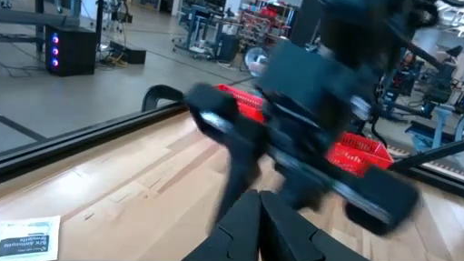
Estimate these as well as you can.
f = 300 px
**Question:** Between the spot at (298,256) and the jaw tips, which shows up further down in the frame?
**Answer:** the spot at (298,256)

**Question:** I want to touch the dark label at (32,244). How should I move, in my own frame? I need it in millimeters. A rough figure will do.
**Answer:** 197mm left, 112mm down and 126mm forward

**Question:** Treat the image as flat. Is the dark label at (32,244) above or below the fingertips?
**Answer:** below

